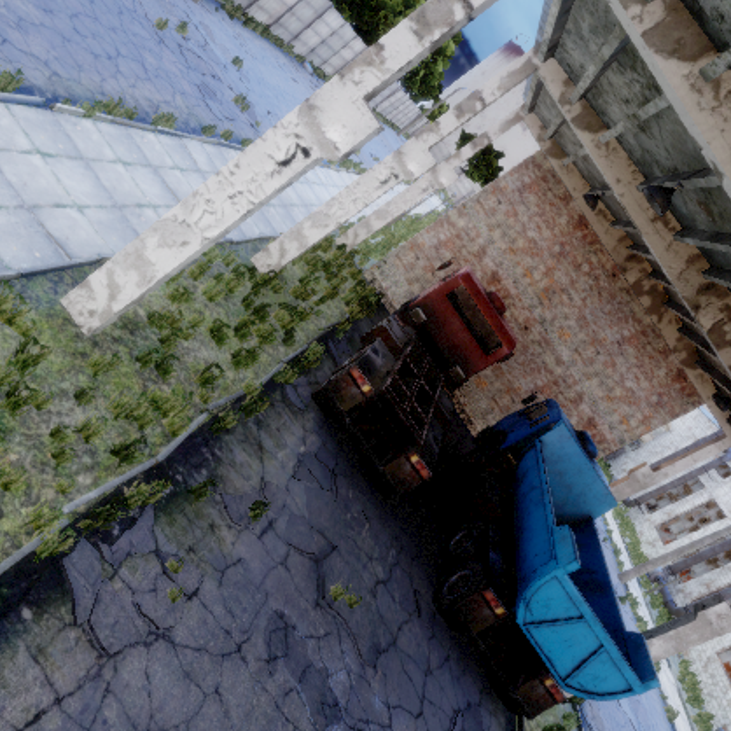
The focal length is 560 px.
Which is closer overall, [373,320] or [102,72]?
[102,72]

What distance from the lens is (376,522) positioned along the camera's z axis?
11.9 meters

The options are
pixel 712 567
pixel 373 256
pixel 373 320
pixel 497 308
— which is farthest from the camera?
pixel 712 567

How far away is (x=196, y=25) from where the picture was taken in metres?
19.6

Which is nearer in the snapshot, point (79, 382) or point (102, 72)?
point (79, 382)

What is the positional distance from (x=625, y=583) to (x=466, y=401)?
1809 cm

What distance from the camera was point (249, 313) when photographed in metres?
11.9

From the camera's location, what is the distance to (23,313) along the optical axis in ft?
22.3

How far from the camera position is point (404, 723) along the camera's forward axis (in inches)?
367

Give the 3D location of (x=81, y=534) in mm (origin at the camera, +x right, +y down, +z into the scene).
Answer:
(-3022, 1765, 6394)

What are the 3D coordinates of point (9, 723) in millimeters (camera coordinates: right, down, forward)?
(-2894, 2891, 5071)

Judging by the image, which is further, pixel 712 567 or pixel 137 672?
pixel 712 567

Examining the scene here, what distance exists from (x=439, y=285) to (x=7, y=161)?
36.2ft

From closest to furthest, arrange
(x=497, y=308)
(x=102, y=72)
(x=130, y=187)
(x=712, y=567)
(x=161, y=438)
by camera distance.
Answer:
(x=161, y=438)
(x=130, y=187)
(x=102, y=72)
(x=497, y=308)
(x=712, y=567)

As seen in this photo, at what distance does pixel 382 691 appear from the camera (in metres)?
9.24

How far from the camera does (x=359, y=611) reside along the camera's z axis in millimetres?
9752

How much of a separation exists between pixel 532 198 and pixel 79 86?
45.2 ft

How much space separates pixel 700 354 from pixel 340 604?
592 inches

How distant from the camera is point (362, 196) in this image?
12330mm

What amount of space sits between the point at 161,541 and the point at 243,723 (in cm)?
225

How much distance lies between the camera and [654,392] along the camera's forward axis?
64.0 feet

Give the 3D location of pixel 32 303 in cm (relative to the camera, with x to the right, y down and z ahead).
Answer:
(-424, -84, 738)

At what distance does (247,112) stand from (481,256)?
9.71m
